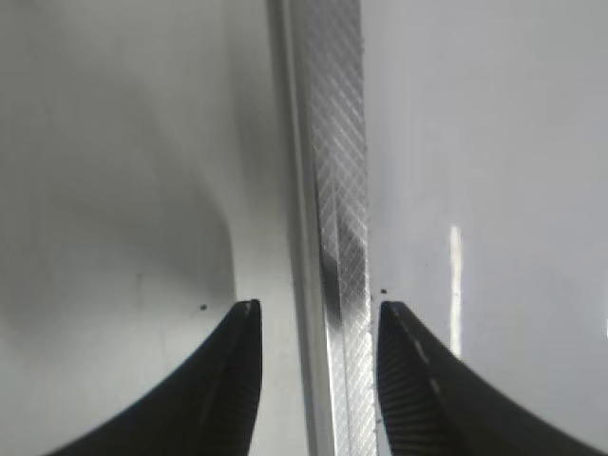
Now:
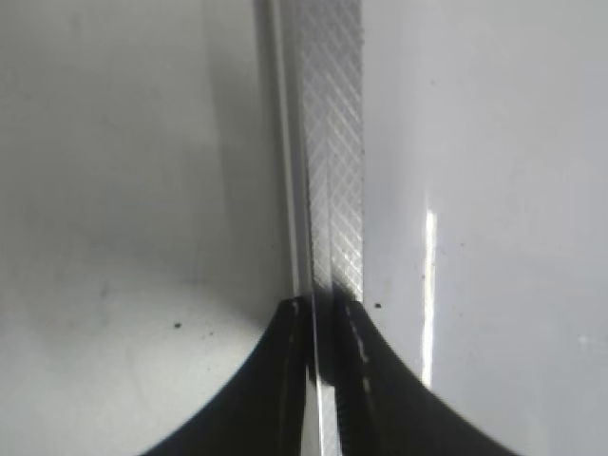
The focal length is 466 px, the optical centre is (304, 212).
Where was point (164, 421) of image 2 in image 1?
hidden
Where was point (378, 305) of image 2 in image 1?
[384, 291]
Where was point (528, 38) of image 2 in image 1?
[515, 50]
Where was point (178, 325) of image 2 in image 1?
[203, 307]
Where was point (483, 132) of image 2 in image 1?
[476, 134]
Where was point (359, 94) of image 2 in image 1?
[361, 97]
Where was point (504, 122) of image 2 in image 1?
[496, 125]
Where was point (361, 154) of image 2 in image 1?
[364, 151]
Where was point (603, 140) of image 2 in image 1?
[593, 142]
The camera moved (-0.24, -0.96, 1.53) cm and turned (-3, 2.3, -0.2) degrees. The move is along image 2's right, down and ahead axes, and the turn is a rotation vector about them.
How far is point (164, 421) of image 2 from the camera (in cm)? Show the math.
Same point in image 1: hidden, so can't triangulate
Estimated depth: about 12.7 cm
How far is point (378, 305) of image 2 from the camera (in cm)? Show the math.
Same point in image 1: (384, 291)
Lens distortion: small
Corrected for the turn = (384, 291) rotated by (3, -2.3, 0.2) degrees = (364, 266)
Parallax in y = 266 - 305 = -39 px
Pixels from centre = 266 - 212 = 54 px
Depth = (focal length * move down - pixels from centre * move ahead) / parallax = (466 * (-0.96) - 54 * 1.53) / (-39) = (-447.36 - 82.62) / (-39) = -529.98 / (-39) = 13.6 cm
